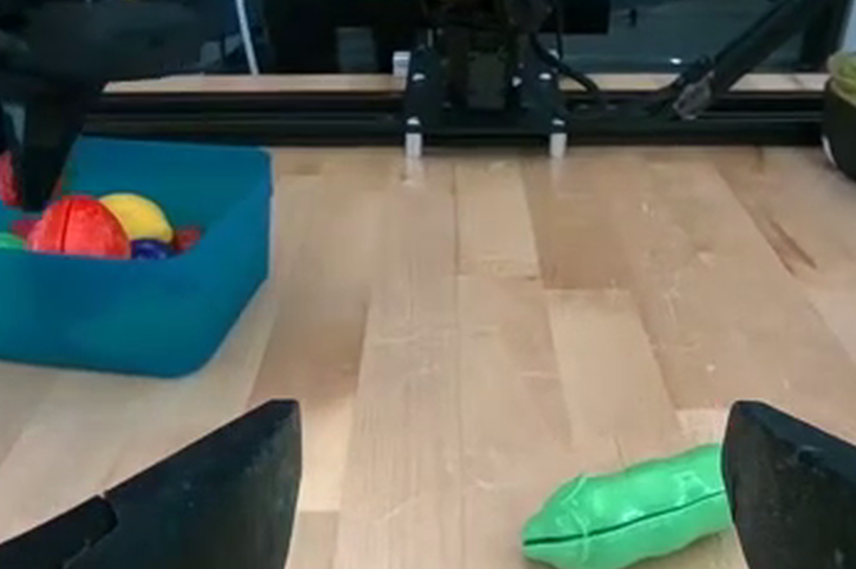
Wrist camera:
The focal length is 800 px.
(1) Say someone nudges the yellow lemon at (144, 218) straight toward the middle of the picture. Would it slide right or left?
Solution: Right.
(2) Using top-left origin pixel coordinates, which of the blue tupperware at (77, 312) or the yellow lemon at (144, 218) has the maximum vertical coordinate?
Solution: The blue tupperware.
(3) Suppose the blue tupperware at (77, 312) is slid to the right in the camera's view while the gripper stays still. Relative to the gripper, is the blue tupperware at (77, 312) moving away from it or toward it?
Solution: Toward it.
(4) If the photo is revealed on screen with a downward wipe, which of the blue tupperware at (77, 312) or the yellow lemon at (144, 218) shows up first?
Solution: The yellow lemon.
